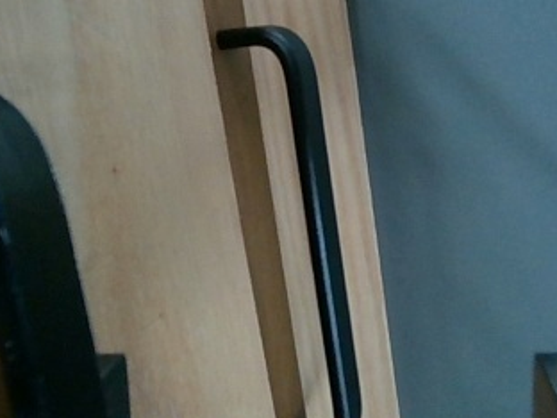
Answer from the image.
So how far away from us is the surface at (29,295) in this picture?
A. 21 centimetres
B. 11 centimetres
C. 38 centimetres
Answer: B
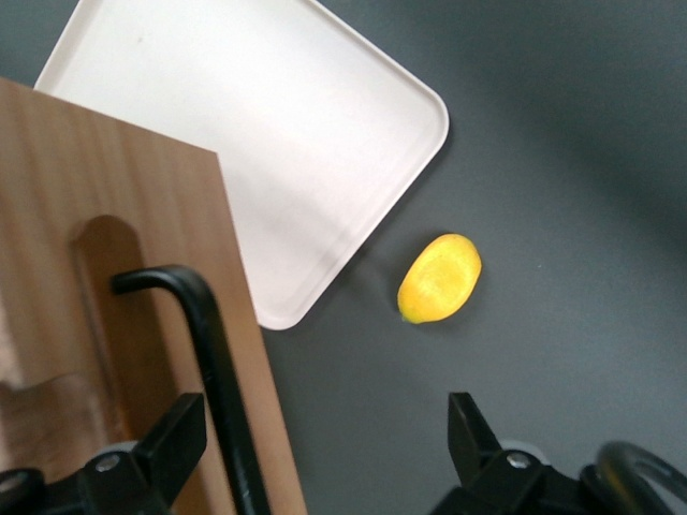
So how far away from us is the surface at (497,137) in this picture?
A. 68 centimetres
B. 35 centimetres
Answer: B
